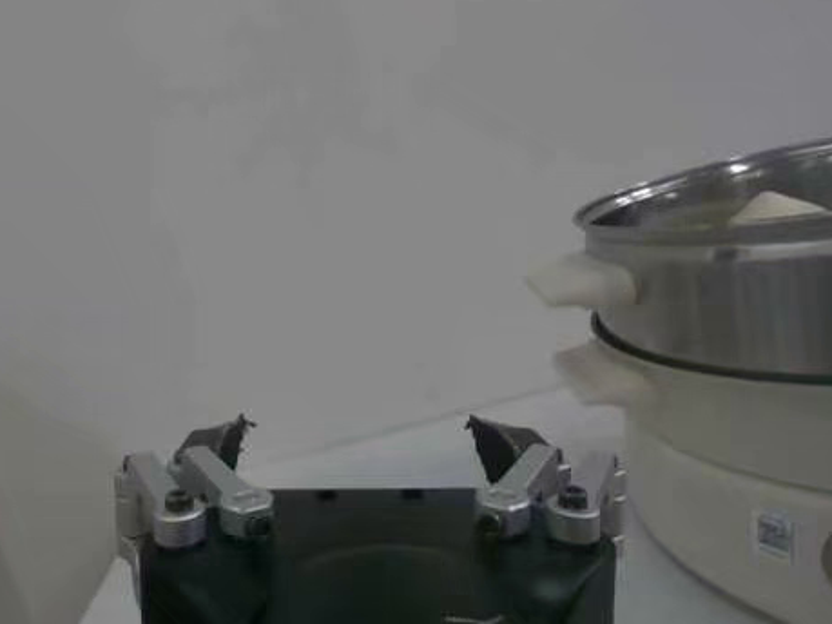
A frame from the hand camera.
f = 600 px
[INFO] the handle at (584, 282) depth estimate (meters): 0.34
